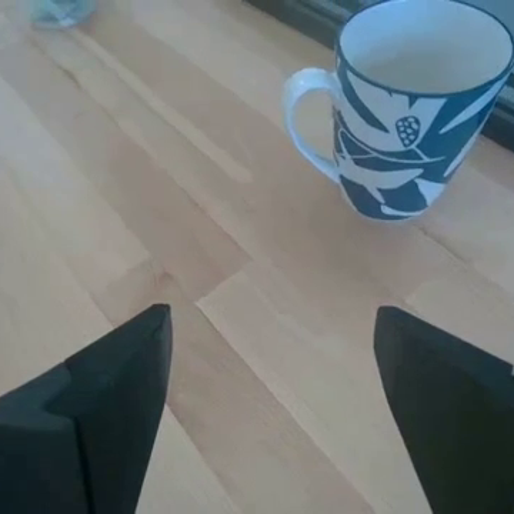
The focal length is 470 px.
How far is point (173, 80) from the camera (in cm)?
41.4
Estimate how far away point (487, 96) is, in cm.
21.6
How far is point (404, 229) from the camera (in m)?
0.300
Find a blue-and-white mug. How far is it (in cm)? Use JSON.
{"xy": [424, 57], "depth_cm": 26.8}
